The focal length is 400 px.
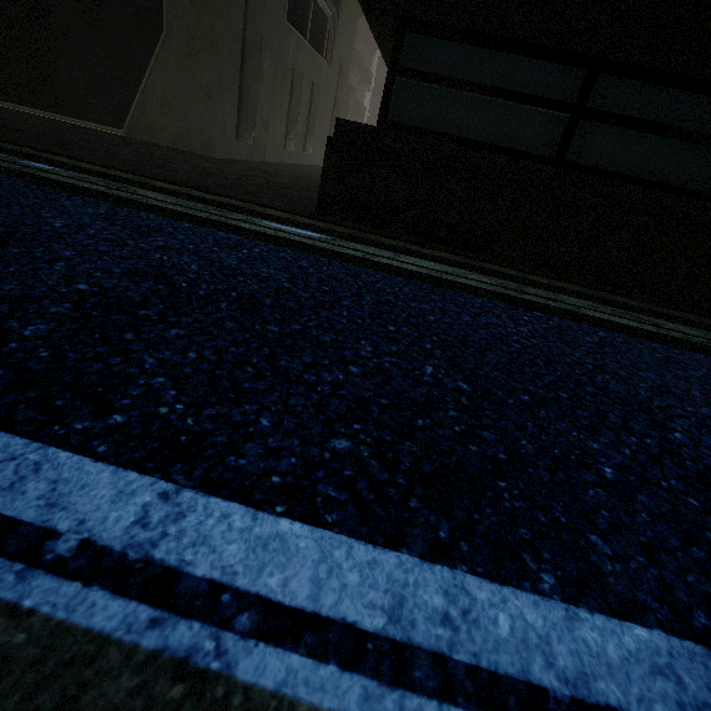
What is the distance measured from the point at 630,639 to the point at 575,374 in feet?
4.69

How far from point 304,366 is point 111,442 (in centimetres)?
70

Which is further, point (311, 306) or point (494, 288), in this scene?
point (494, 288)

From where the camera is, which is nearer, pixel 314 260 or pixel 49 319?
pixel 49 319

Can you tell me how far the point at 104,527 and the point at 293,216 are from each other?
409 cm

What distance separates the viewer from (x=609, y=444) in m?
1.48

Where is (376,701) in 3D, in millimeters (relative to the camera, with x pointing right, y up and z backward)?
(32, -545, -621)

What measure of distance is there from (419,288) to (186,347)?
6.04 feet

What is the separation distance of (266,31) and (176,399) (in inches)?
462

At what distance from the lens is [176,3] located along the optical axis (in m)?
7.83

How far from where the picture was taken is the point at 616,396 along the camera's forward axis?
6.25ft

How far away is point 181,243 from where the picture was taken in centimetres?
262

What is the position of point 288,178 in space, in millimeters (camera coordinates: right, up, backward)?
(-1340, 3535, -8047)

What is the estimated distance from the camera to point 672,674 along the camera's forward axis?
0.76 metres

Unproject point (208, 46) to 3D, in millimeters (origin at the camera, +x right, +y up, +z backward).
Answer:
(-2930, 6163, -8040)

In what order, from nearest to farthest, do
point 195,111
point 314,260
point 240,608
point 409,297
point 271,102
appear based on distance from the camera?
point 240,608 < point 409,297 < point 314,260 < point 195,111 < point 271,102

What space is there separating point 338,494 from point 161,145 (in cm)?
1023

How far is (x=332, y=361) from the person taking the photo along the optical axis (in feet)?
5.27

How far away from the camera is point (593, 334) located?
109 inches

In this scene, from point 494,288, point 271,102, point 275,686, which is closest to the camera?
point 275,686

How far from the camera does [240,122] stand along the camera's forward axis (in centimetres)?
949

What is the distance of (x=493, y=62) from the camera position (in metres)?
4.14

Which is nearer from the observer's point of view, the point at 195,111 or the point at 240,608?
the point at 240,608
